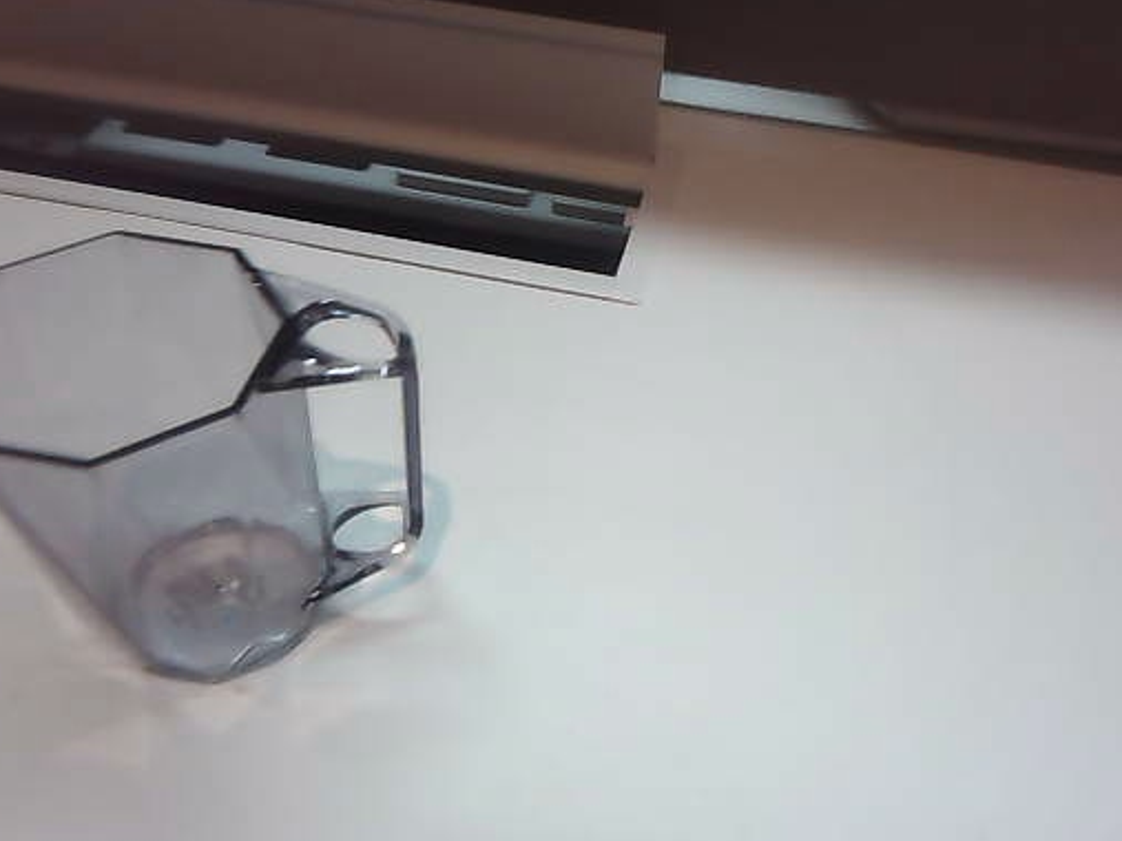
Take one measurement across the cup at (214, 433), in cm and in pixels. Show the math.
True size ≈ 12.3 cm
Edge pixels: (42, 252), (355, 581)
Size in pixels = √((355 - 42)² + (581 - 252)²) = 454 px
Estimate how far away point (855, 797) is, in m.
0.28
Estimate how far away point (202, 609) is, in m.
0.27
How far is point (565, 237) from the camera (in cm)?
43.1
